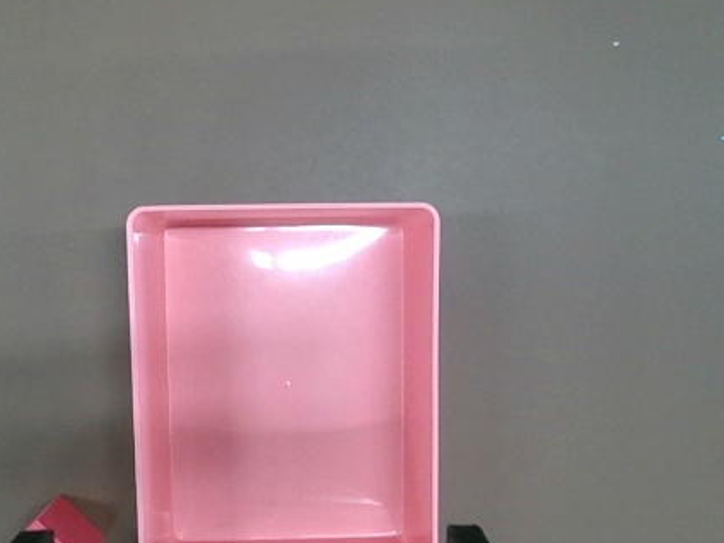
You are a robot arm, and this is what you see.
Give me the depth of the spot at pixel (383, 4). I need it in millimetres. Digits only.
601
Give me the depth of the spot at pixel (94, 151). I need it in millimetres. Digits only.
577
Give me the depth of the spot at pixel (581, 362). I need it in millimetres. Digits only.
635
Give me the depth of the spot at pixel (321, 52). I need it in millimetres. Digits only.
597
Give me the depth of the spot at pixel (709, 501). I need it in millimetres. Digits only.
654
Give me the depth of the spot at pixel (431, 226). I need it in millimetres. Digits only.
518
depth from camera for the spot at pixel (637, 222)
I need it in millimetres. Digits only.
635
